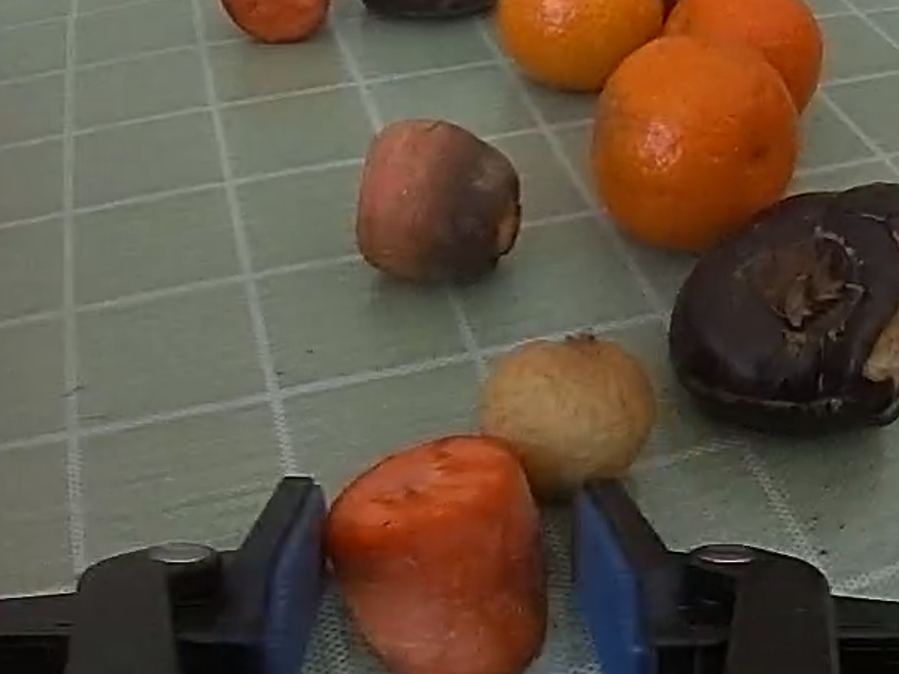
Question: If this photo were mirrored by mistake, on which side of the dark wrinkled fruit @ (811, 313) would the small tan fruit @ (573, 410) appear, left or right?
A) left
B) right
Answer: B

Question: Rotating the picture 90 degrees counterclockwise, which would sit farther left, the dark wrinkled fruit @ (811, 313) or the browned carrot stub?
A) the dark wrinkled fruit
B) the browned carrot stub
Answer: B

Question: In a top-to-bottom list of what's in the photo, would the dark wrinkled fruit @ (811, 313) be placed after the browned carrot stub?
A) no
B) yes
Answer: B

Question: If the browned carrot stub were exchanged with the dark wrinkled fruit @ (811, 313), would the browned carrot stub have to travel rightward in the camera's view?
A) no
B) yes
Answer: B

